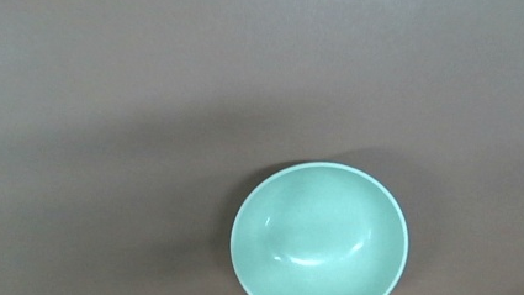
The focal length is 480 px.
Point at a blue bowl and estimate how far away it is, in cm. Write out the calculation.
Pixel: (318, 245)
Edge pixels: (231, 243), (407, 243)
Span in the image = 407 − 231 = 176 px
Actual span ≈ 13.9 cm
Distance = focal length × actual span ÷ span in the image = 480 × 13.9 ÷ 176 = 37.9 cm
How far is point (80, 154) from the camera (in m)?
0.386
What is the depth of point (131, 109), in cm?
37.5
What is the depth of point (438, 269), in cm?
42.8
